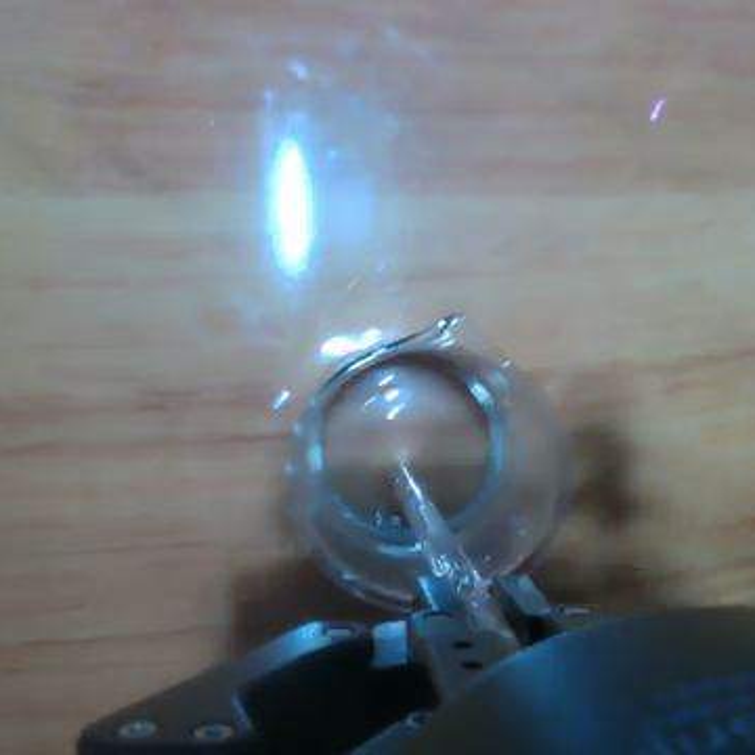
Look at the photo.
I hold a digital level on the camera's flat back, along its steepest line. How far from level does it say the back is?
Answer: about 5 degrees
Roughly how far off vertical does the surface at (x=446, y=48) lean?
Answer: about 90 degrees
